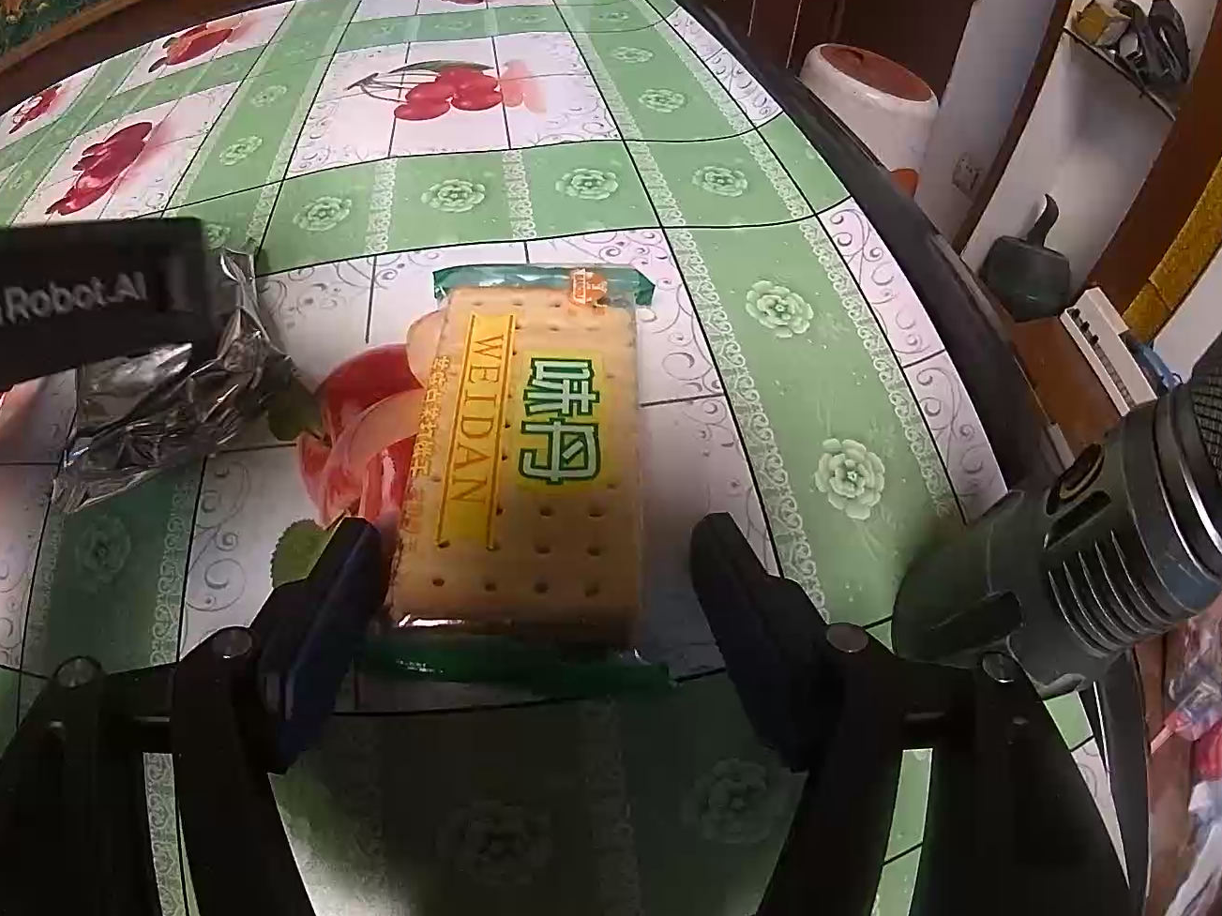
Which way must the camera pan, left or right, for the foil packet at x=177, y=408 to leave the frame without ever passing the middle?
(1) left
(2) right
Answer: 2
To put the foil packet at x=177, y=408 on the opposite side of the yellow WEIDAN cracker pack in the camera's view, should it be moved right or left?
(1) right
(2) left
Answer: 1
